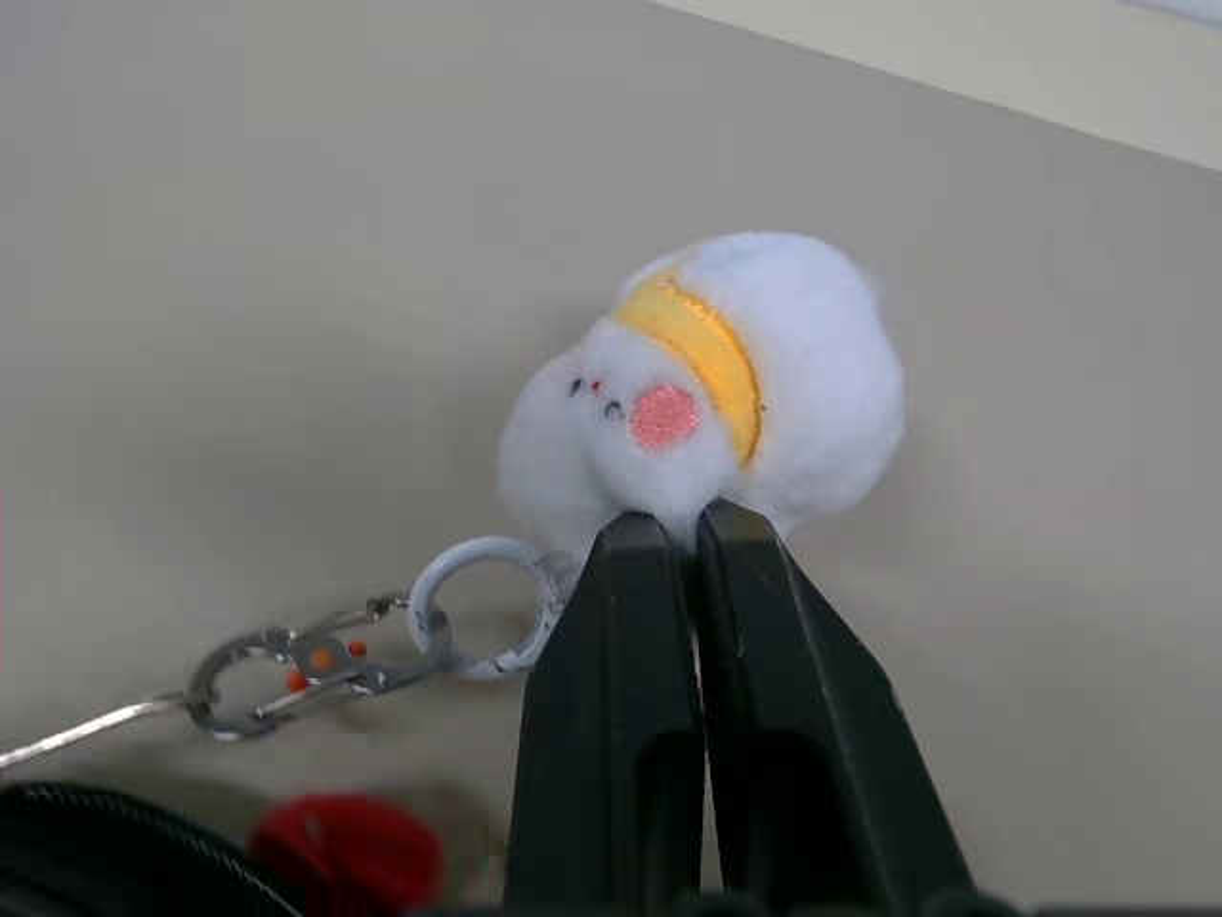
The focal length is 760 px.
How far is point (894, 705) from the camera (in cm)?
6.4
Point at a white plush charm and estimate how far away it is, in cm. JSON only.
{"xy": [747, 381], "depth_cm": 9.8}
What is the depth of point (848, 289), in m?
0.10
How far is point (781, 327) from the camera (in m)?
0.10
